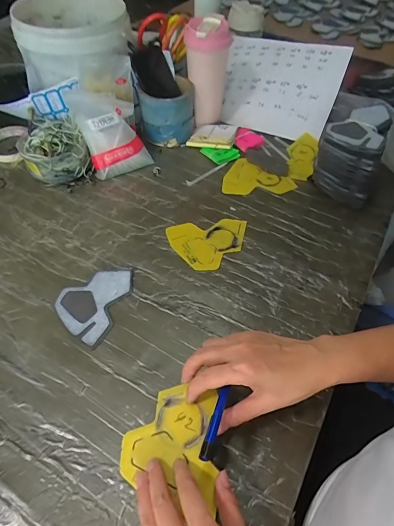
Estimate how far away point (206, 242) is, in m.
0.564
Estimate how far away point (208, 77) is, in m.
0.654
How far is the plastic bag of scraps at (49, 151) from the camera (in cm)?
65.4
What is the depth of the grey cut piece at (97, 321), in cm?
50.0
